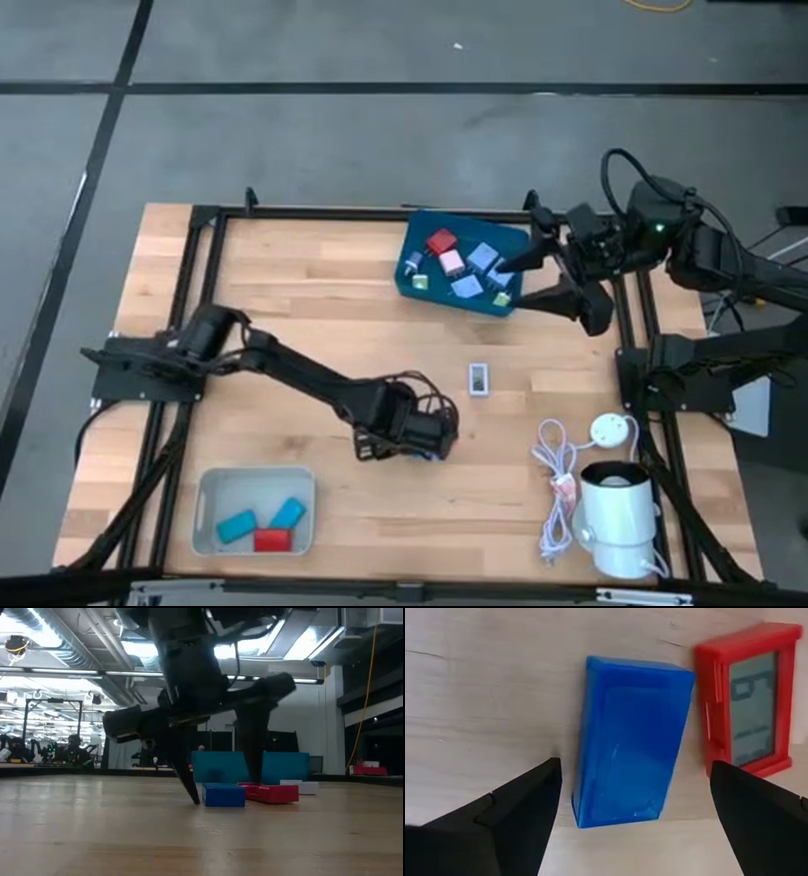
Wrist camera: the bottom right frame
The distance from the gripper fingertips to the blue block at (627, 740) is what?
2.0cm.
